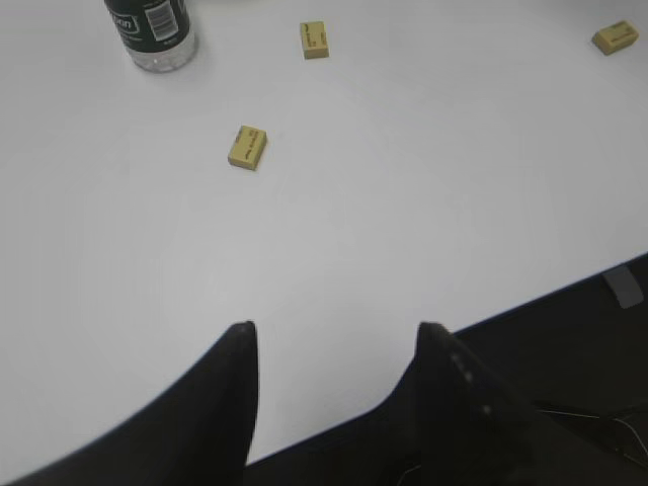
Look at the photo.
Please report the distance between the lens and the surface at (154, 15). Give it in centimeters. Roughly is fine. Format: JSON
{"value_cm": 38}
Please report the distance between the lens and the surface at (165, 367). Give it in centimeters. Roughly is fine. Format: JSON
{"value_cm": 33}
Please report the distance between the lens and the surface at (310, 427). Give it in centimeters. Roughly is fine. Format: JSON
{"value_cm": 31}
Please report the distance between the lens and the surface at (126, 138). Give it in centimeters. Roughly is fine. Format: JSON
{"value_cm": 40}
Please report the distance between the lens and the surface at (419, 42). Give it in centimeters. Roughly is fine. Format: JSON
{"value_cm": 45}
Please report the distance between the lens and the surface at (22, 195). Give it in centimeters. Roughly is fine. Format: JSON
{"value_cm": 38}
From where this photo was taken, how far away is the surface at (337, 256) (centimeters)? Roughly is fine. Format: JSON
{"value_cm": 36}
